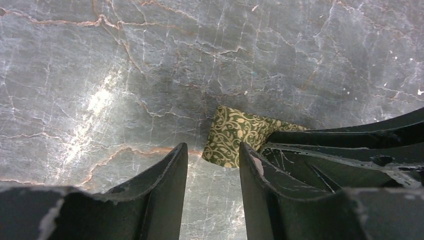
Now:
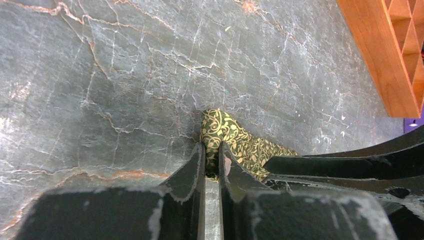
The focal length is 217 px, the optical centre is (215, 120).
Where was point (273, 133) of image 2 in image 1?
[311, 113]
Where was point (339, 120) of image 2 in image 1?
[413, 95]
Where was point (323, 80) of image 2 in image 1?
[389, 48]
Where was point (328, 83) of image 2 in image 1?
[397, 51]
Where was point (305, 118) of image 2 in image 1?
[357, 95]
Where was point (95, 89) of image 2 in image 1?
[132, 82]
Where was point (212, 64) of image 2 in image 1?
[238, 48]
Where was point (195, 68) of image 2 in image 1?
[220, 54]
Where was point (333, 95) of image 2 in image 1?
[405, 65]
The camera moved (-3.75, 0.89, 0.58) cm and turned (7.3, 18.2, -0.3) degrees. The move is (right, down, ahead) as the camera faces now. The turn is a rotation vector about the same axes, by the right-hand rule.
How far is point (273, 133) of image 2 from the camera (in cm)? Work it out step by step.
In image 1: (311, 113)
Lens distortion: small
Corrected for the turn = (311, 113) rotated by (-7.3, -18.2, 0.3) degrees = (237, 141)
Parallax in x = 237 - 273 = -36 px
Pixels from centre = 237 - 215 = 22 px
Depth = (focal length × move right - pixels from centre × move ahead) / parallax = (217 × (-3.75) - 22 × 0.58) / (-36) = (-813.75 - 12.76) / (-36) = -826.51 / (-36) = 23.0 cm
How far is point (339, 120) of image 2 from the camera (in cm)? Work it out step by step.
In image 1: (413, 95)
Lens distortion: small
Corrected for the turn = (413, 95) rotated by (-7.3, -18.2, 0.3) degrees = (312, 126)
Parallax in x = 312 - 339 = -27 px
Pixels from centre = 312 - 215 = 97 px
Depth = (focal length × move right - pixels from centre × move ahead) / parallax = (217 × (-3.75) - 97 × 0.58) / (-27) = (-813.75 - 56.26) / (-27) = -870.01 / (-27) = 32.2 cm
